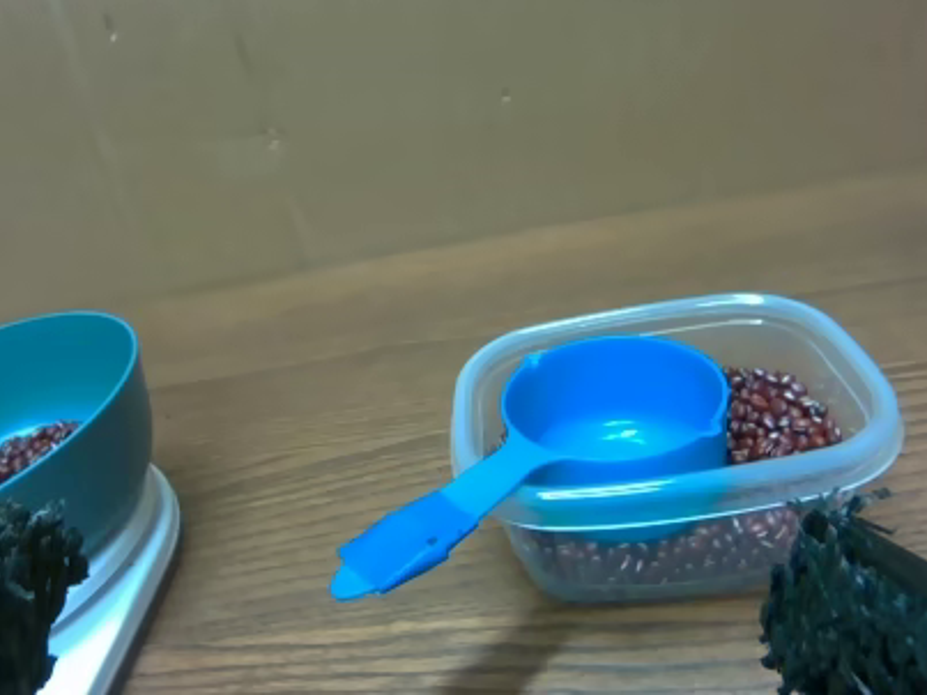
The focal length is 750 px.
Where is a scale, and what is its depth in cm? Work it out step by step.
Position in the image: (106, 606)
Edges: (88, 575), (150, 606)
Size in the image = sqrt((150 - 88)**2 + (606 - 575)**2) = 69 px
Real size ~ 3.0 cm
Depth = focal length * real size / size in the image = 750 * 3.0 / 69 = 32.6 cm
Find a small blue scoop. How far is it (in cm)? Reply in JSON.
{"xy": [613, 399], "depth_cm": 33.1}
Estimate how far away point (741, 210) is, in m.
0.570
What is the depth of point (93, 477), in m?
0.299
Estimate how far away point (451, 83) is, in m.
0.579
